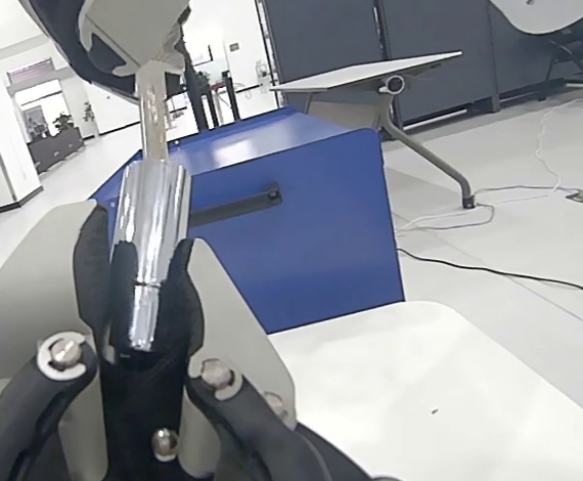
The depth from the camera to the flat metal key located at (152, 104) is 0.135 meters.
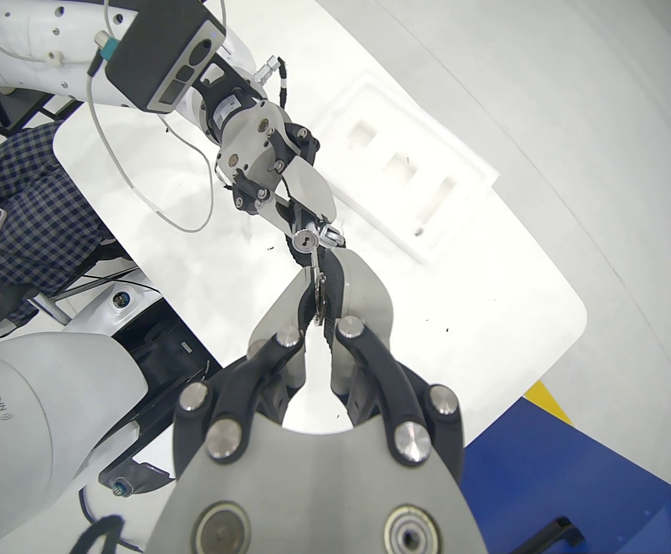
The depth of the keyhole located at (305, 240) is 0.181 meters.
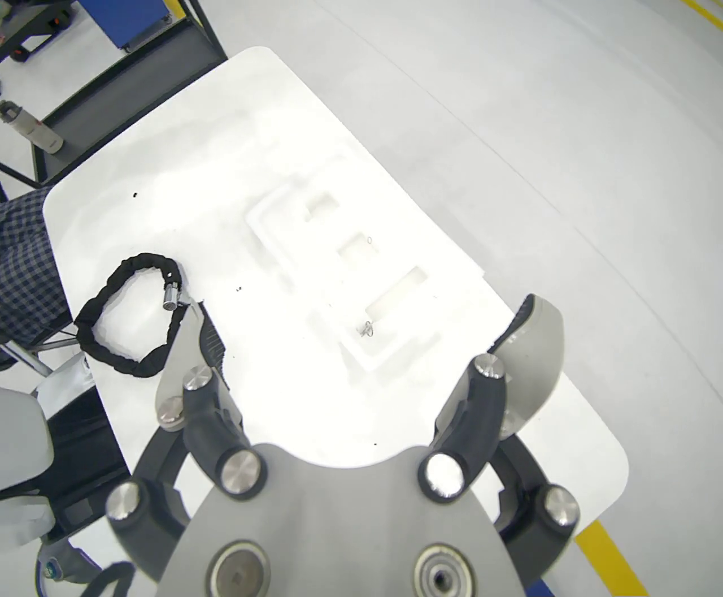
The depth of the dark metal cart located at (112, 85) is 0.916 meters.
